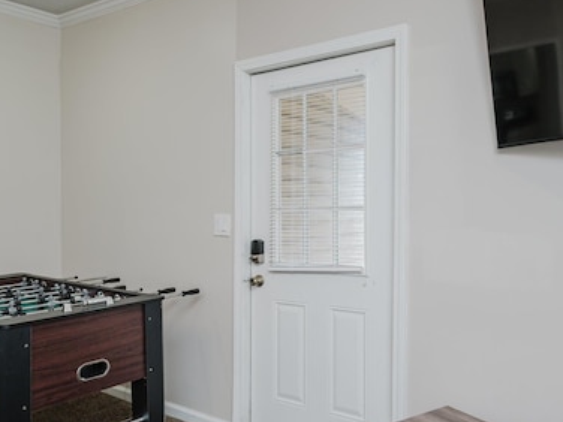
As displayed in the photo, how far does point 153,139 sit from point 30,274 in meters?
1.16

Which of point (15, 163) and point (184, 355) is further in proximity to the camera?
point (15, 163)

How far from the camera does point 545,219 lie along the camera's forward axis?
1857mm

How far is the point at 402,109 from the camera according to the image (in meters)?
2.23

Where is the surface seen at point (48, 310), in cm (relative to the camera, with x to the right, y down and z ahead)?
(-94, 41, 221)

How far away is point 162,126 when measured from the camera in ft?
10.5

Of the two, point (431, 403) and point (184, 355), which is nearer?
point (431, 403)

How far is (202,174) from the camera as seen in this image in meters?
2.99

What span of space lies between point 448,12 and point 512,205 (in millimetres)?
812

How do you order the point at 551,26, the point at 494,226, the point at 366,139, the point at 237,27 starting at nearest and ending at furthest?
the point at 551,26 → the point at 494,226 → the point at 366,139 → the point at 237,27

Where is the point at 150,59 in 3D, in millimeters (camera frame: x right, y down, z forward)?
(-777, -908, 3277)

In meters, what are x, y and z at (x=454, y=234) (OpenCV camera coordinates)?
(0.70, 0.09, 2.09)

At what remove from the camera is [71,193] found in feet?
12.4

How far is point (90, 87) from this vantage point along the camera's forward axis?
3.65 metres

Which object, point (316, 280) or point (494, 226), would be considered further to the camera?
point (316, 280)

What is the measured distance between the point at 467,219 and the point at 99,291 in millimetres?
1796

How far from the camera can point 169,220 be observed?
3.17 meters

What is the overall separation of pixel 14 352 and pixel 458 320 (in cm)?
167

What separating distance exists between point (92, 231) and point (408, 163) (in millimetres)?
2313

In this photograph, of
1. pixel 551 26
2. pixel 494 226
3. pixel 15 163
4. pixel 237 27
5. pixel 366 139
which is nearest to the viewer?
pixel 551 26

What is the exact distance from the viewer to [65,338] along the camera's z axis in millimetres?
2128

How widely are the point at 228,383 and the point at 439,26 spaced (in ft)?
6.71

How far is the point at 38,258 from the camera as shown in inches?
147
